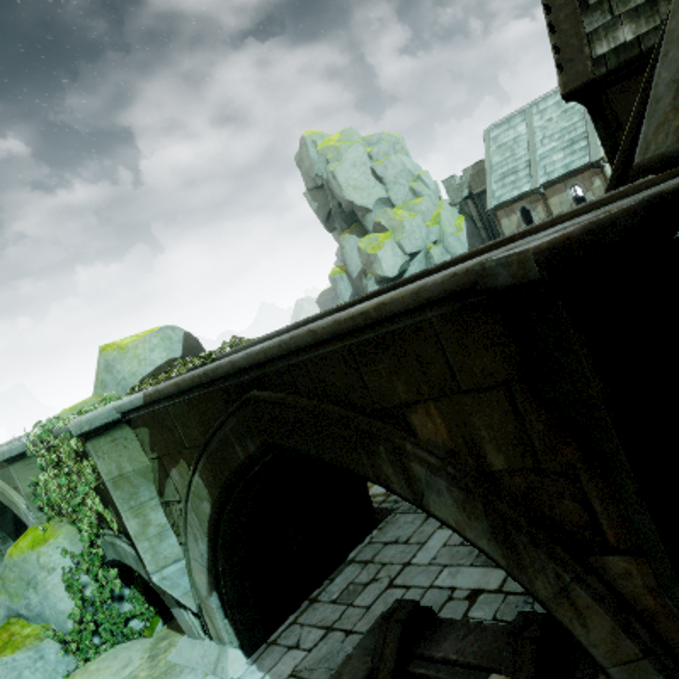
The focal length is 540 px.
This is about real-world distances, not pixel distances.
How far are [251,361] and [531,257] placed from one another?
4233 millimetres

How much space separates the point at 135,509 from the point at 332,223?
4787 centimetres

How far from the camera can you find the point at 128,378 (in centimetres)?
1775

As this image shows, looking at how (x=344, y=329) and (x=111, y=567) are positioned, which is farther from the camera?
(x=111, y=567)

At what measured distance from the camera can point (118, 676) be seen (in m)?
11.9

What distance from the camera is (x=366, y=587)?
10.6 metres

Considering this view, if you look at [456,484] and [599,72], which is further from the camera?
[599,72]

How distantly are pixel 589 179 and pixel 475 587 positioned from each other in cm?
3129

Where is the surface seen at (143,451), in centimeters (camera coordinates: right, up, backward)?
(-333, -191, -1028)

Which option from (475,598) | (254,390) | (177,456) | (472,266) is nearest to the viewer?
(472,266)

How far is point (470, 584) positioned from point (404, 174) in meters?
40.9

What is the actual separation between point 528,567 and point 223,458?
4613 mm

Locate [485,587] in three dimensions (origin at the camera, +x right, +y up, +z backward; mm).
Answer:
(2399, -3942, -8795)

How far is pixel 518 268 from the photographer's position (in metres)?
3.73

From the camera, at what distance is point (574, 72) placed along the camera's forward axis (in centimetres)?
1063

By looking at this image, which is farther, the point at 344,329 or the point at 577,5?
the point at 577,5

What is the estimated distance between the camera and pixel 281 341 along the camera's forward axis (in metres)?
6.42

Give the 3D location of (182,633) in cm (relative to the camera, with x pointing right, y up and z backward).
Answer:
(-314, -610, -1246)

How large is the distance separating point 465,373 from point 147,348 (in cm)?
1479

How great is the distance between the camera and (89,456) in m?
12.1

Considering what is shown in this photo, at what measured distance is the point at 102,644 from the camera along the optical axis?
42.6 feet

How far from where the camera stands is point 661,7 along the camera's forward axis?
9415 mm

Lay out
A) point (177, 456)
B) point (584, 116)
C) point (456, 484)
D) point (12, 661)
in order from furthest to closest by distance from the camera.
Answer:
1. point (584, 116)
2. point (12, 661)
3. point (177, 456)
4. point (456, 484)
